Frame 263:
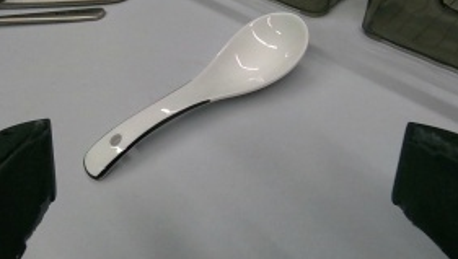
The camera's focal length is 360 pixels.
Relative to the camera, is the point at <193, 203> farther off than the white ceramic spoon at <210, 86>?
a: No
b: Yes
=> a: No
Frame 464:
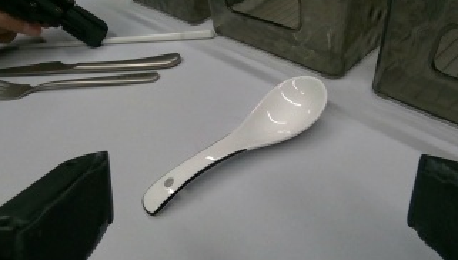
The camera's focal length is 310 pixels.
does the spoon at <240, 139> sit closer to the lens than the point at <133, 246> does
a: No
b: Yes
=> a: No
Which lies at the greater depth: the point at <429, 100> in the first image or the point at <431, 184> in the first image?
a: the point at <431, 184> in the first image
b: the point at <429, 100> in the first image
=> b: the point at <429, 100> in the first image
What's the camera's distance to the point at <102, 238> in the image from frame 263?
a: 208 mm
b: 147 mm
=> b: 147 mm
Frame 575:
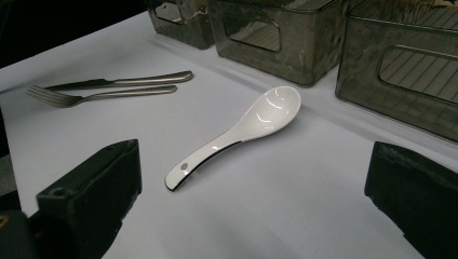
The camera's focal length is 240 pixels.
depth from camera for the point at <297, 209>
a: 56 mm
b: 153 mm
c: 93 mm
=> b: 153 mm
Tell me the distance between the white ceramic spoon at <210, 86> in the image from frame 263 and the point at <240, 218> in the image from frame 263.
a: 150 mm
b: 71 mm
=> b: 71 mm
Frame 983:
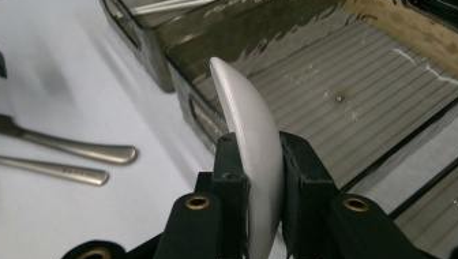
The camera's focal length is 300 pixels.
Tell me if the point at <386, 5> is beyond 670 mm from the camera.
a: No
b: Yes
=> a: No
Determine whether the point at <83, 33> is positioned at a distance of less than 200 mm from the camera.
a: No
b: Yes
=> a: No
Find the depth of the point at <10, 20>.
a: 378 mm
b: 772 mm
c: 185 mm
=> a: 378 mm
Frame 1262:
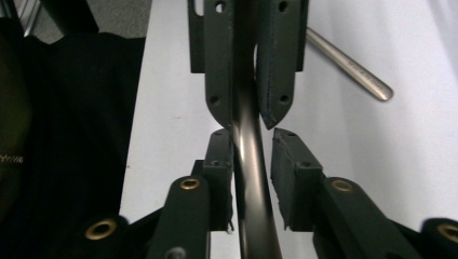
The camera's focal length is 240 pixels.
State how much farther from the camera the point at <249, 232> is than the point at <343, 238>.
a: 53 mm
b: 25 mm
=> b: 25 mm
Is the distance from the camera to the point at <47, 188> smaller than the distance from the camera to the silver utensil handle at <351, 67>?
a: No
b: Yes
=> a: No
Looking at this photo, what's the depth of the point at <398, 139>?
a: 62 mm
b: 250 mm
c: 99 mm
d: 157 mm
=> d: 157 mm
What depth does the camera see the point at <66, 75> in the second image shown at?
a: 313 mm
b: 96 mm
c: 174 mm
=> a: 313 mm
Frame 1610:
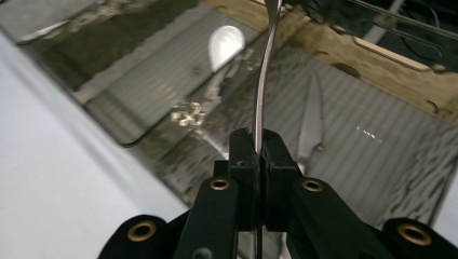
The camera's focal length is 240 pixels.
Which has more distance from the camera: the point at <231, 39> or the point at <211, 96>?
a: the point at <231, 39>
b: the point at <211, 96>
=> a: the point at <231, 39>
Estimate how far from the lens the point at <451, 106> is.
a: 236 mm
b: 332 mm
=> a: 236 mm
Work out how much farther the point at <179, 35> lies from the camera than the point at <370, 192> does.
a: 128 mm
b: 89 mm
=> a: 128 mm
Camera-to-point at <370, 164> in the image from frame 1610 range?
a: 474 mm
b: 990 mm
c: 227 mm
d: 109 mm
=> c: 227 mm
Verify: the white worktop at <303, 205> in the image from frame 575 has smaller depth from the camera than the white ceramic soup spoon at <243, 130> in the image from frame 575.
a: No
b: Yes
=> b: Yes
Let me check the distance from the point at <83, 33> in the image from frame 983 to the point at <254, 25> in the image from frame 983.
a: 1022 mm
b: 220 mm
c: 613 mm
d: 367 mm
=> b: 220 mm
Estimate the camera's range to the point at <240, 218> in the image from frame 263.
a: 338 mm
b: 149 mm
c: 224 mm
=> b: 149 mm
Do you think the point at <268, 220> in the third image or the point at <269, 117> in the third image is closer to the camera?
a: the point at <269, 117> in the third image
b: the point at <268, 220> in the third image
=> b: the point at <268, 220> in the third image
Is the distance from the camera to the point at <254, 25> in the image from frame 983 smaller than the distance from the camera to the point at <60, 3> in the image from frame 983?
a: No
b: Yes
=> b: Yes
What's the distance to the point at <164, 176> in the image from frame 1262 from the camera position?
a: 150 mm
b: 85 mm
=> a: 150 mm
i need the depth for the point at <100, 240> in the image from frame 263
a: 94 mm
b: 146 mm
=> b: 146 mm
